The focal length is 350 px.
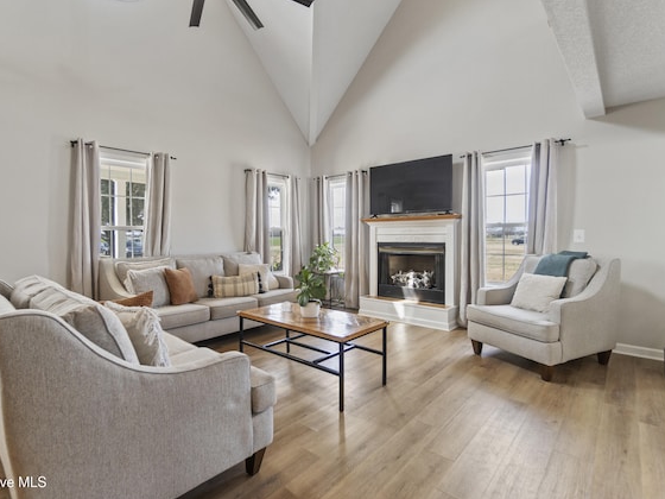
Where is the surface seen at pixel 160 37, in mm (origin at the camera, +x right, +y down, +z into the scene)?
(-2082, -2565, 4184)

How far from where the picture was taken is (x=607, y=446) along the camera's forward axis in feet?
6.66

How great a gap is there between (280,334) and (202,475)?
8.60 feet

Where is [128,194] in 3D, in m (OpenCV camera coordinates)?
(-2.43, -0.66, 4.09)

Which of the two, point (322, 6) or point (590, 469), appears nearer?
point (590, 469)

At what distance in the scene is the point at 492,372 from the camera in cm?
310

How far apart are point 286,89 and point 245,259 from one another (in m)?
2.81

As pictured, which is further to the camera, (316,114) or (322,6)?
(316,114)

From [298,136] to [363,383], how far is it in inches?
177

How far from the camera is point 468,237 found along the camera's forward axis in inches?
178

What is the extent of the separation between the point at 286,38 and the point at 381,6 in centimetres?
142

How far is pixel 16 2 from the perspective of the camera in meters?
3.16

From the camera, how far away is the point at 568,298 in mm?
3191

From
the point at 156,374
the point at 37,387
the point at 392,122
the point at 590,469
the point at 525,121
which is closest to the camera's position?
the point at 37,387

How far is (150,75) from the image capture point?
4.11 metres

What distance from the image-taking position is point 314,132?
5.97 metres

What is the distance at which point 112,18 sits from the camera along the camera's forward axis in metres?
3.76

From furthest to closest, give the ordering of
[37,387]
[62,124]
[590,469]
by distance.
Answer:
[62,124]
[590,469]
[37,387]

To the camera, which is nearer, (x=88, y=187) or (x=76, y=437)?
(x=76, y=437)

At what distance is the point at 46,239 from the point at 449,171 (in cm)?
457

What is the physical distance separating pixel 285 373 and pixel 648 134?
4.11 metres

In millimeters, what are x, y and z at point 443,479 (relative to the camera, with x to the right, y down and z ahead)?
(540, 1124, 1737)

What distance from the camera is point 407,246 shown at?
497 centimetres
